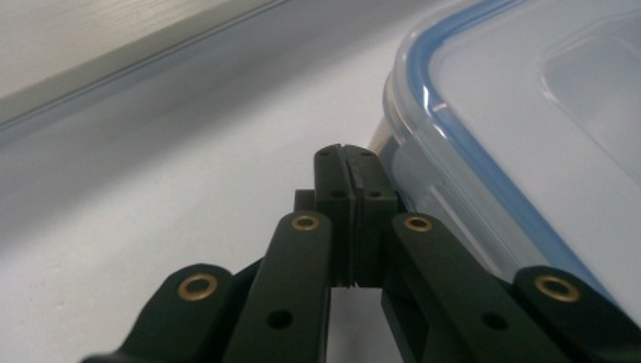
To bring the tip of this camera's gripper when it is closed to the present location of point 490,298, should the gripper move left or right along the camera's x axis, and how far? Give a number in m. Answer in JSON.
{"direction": "right", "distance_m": 0.024}

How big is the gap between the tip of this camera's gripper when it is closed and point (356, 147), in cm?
1.4

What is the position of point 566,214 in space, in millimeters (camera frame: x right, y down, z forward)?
(104, 14, 138)

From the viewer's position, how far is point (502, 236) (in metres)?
0.110

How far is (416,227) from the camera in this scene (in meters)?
0.077

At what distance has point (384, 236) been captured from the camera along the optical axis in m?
0.081

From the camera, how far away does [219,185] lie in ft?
0.406

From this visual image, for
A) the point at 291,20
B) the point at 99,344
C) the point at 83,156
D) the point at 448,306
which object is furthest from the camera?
the point at 291,20

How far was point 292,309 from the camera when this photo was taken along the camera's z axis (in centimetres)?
5.4

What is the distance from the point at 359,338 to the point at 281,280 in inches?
2.53

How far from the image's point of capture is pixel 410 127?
12.6cm

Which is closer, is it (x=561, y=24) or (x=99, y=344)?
(x=99, y=344)

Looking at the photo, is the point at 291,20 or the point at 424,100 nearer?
the point at 424,100

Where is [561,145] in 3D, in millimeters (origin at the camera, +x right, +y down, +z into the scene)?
(112, -17, 151)

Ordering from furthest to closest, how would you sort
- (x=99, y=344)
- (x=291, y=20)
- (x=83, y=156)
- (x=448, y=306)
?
(x=291, y=20)
(x=83, y=156)
(x=99, y=344)
(x=448, y=306)

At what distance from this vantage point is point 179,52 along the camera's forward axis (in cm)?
14.3

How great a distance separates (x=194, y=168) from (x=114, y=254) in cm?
4.0

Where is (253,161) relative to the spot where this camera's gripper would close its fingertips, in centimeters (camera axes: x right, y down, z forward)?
(-3.1, -0.3, 2.1)

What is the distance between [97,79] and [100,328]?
0.092 meters

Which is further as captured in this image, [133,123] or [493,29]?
[493,29]

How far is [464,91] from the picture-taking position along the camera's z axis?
149mm

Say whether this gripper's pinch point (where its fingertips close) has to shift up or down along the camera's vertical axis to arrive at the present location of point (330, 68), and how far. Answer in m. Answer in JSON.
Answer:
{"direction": "up", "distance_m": 0.047}

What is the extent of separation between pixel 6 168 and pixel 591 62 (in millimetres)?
269

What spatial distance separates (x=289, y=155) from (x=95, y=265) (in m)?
0.077

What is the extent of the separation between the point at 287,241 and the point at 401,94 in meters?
0.092

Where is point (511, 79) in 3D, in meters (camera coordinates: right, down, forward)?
(0.094, -0.050, 0.161)

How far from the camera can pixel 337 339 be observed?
0.109 metres
